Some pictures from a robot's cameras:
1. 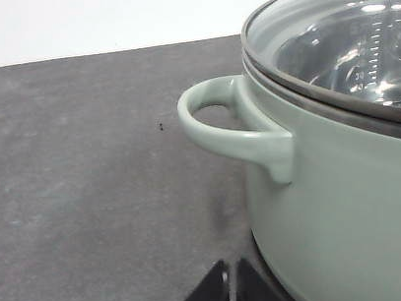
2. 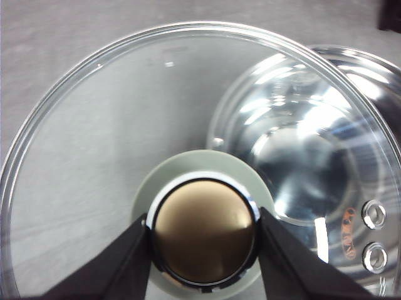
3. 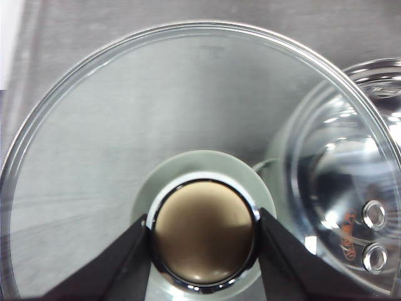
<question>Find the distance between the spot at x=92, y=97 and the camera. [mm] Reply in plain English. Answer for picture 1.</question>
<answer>Looks like 580 millimeters.</answer>
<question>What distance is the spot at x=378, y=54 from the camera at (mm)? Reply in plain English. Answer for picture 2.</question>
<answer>I'd estimate 458 millimeters.</answer>
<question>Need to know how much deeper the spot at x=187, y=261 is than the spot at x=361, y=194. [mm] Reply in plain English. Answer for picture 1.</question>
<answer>I'd say 142 millimeters.</answer>
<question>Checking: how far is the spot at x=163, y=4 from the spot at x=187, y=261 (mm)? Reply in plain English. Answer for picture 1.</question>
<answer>I'd say 507 millimeters.</answer>
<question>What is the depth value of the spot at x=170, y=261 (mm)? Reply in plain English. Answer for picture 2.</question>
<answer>Depth: 106 millimeters.</answer>
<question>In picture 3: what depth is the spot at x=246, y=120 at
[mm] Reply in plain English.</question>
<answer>It's 435 millimeters away.</answer>
